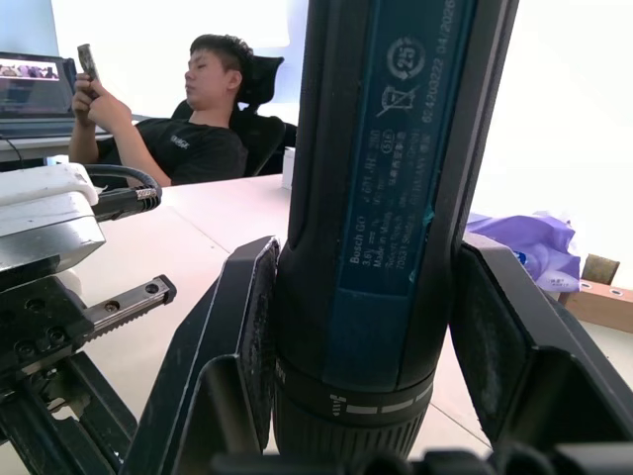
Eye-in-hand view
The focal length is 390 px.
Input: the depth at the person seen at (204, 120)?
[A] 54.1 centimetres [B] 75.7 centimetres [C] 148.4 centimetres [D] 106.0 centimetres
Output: D
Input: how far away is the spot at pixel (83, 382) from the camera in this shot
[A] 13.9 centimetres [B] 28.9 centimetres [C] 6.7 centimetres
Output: A
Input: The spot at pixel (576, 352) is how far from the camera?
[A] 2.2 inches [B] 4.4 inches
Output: A
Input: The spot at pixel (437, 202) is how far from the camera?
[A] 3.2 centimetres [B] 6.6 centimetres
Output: B
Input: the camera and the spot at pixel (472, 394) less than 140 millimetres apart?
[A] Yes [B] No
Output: A
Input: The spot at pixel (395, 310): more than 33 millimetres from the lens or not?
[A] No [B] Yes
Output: B
